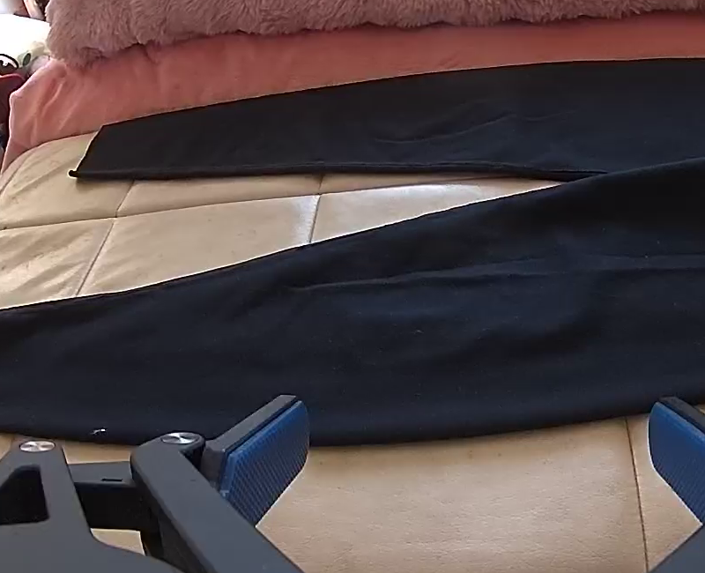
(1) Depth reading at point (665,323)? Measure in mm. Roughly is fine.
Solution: Point (665,323) has a depth from the camera of 353 millimeters.
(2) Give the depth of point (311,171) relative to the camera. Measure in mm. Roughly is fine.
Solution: The scene depth at point (311,171) is 538 millimeters.
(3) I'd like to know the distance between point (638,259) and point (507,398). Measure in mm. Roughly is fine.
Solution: distance from point (638,259) to point (507,398) is roughly 134 millimeters
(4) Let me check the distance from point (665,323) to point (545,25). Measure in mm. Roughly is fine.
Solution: Measured point to point, point (665,323) and point (545,25) are 386 millimeters apart.
